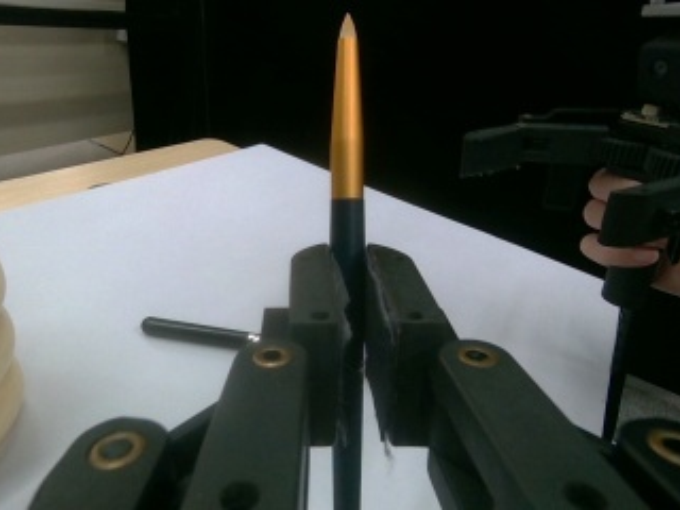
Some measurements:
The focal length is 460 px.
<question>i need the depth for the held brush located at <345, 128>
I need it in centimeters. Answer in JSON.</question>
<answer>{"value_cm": 8.6}</answer>
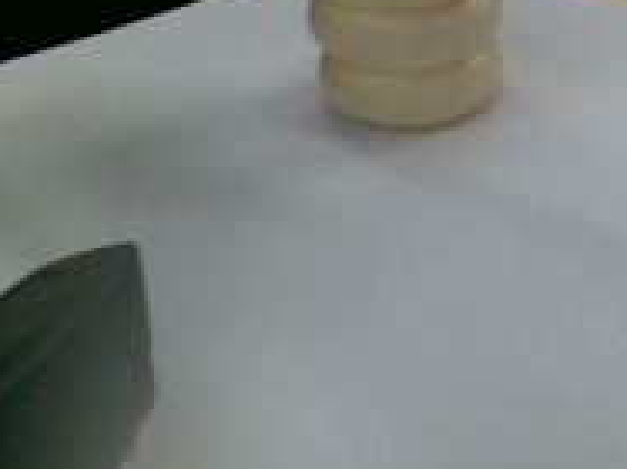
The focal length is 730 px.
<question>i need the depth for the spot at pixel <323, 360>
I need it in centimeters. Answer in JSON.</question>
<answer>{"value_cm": 25.6}</answer>
